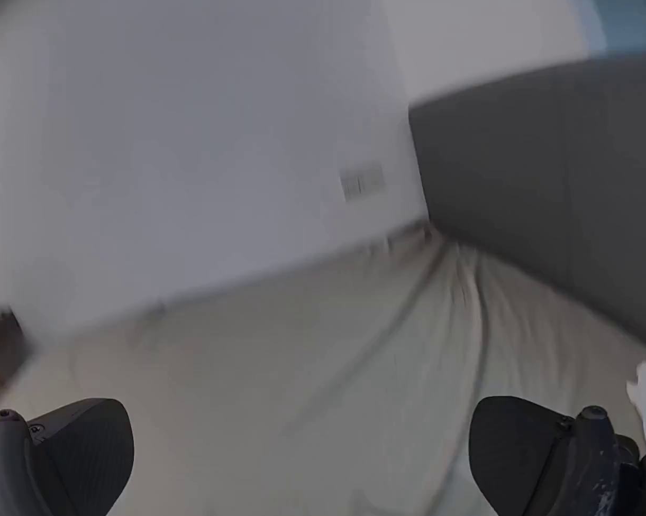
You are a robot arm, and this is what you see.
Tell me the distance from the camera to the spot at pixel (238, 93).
1.00 m
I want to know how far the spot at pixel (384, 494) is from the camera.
0.35 m
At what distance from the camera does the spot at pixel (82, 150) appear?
0.95 m
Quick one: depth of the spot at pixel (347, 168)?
1.15 m
